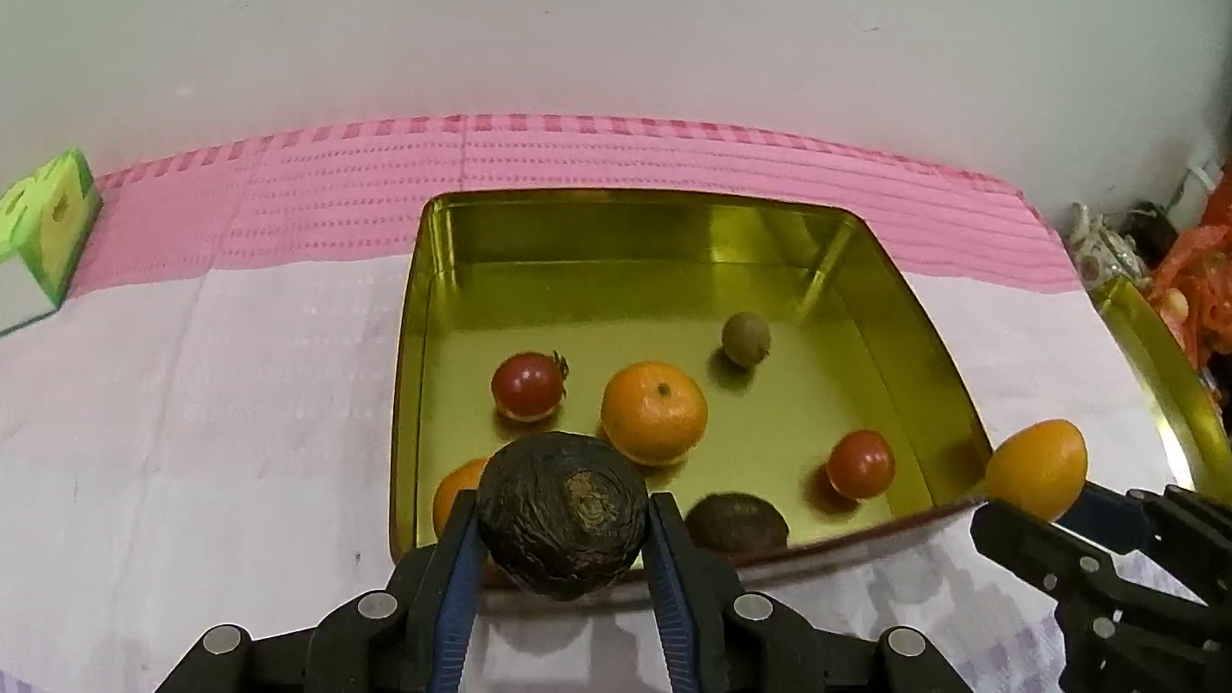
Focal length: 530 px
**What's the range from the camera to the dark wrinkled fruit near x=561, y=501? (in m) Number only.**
0.105

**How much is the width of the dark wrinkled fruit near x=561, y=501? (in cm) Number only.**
3.5

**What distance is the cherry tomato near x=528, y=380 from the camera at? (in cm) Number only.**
20.5

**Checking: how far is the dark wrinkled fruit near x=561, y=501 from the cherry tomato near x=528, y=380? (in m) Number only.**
0.103

